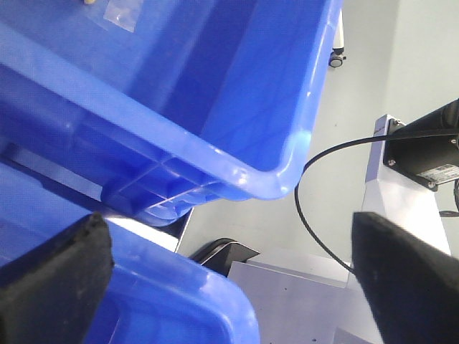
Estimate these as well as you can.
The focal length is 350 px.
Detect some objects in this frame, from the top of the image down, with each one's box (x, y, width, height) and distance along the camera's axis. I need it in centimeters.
1. blue plastic bin: [0, 0, 341, 226], 37.6 cm
2. blue plastic bin: [0, 162, 260, 182], 17.1 cm

